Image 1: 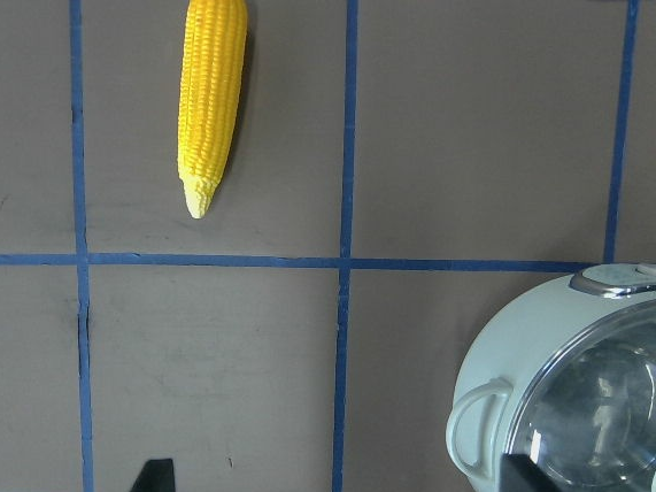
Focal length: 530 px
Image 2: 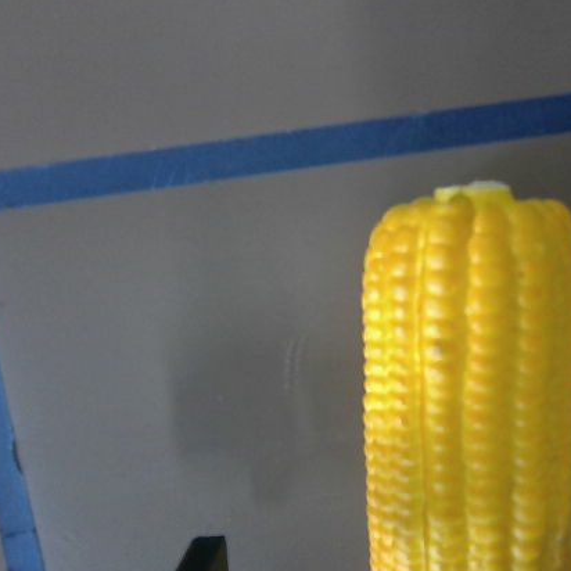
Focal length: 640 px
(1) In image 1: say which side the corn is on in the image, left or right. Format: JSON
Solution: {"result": "left"}
